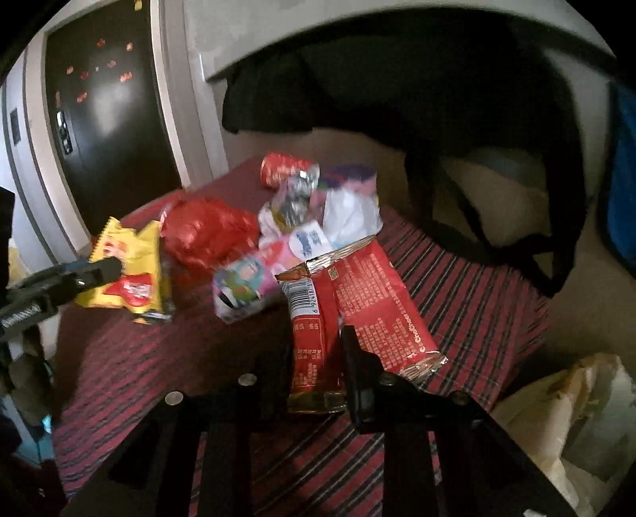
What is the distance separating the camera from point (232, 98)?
443mm

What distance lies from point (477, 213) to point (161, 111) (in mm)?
2283

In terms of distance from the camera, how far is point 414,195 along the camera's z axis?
10.90 inches

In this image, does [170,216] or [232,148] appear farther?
[232,148]

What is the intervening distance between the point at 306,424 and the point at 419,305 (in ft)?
0.444

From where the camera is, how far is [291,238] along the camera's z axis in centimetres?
20.3

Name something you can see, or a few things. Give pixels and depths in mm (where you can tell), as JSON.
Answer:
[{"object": "red wrapper", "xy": [318, 341], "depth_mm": 109}, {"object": "plaid bed cover", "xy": [469, 286], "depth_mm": 207}, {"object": "pale bag", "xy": [564, 421]}]

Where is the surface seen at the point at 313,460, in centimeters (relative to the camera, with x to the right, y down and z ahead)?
(-0.2, 11.8, 11.7)

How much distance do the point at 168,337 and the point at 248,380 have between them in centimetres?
16.8

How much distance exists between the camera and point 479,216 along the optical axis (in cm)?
23.2

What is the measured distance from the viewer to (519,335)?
0.523 feet

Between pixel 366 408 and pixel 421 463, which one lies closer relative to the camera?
pixel 421 463

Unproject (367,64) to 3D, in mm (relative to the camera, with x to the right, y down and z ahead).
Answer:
(59, -243, 210)

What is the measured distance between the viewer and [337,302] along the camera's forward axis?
0.127 metres

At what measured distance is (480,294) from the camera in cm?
19.9

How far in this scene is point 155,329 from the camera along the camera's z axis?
0.200 m

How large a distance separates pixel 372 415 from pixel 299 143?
1.548 feet

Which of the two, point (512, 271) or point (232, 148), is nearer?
point (512, 271)
